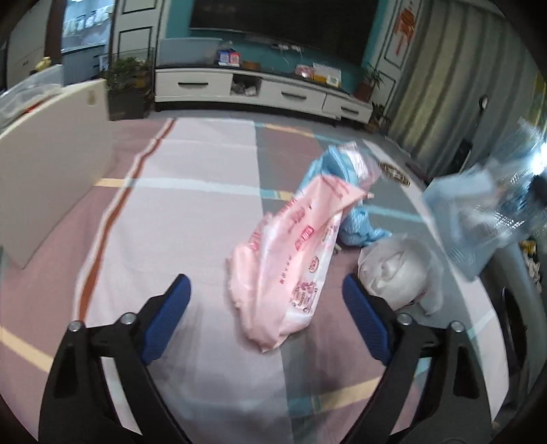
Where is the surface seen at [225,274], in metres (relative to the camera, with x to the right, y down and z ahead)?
(-0.032, 0.043, 0.161)

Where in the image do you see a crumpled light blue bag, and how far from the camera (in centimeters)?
(359, 226), 19.0 centimeters

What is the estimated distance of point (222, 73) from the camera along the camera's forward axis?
51.68 inches

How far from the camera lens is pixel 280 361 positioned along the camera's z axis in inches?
4.77

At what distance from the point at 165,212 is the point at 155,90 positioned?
1.661m

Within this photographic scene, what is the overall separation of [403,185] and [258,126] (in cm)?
31.6

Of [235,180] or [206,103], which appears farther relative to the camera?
[206,103]

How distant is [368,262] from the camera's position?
150 mm

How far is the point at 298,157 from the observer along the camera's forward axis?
1.051 feet

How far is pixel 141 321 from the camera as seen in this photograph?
0.065 metres

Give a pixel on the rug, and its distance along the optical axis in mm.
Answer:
(191,219), 191 mm

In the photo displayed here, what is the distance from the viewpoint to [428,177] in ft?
5.458

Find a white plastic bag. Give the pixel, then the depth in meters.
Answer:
(397,270), 0.132 meters

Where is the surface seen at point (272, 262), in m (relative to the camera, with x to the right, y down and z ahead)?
(0.004, 0.027, 0.131)

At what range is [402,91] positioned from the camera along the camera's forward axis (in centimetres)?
185.6

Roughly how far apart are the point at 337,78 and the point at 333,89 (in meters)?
0.299

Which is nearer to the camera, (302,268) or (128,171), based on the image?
(302,268)

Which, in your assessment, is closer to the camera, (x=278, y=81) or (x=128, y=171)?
(x=128, y=171)

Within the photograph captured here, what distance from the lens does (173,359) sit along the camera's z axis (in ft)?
0.348

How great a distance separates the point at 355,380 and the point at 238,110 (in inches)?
72.66

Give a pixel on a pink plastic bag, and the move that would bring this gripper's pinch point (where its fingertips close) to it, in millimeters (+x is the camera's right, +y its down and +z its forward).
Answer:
(291, 260), offset (17, -8, 6)
